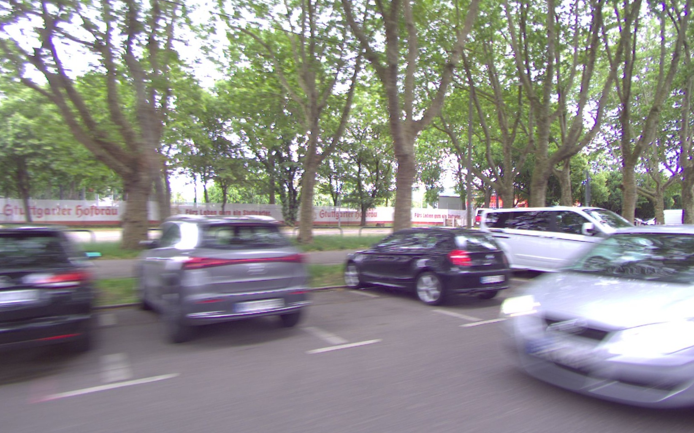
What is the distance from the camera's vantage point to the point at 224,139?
38481 millimetres

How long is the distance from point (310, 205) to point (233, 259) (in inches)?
567

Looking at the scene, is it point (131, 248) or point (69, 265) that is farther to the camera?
point (131, 248)

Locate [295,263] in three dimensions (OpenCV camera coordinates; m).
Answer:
(-0.68, 0.59, 5.48)

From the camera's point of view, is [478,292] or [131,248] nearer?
[478,292]

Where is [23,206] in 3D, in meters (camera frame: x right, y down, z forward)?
(-24.30, -0.74, 30.64)

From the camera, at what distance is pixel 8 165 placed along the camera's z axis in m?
29.2

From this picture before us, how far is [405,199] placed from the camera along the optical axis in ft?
43.4

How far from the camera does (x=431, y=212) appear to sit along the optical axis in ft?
177

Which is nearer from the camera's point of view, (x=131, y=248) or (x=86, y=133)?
(x=86, y=133)

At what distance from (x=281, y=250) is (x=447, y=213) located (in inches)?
2057

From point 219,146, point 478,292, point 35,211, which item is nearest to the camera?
point 478,292

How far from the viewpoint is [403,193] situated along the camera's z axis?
13162 mm

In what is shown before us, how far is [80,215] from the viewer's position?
3404cm

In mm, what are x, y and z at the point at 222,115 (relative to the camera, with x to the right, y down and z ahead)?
(-11732, -9135, 38806)

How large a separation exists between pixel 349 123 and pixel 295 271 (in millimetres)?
36421

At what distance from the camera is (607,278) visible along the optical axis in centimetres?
423

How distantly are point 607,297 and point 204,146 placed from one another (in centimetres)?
3460

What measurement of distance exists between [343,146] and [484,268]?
35.5 metres

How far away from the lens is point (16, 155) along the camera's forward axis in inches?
1188

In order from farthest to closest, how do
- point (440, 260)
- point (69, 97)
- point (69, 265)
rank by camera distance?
point (69, 97) > point (440, 260) > point (69, 265)

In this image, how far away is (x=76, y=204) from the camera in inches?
1336

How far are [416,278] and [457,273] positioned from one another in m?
0.84
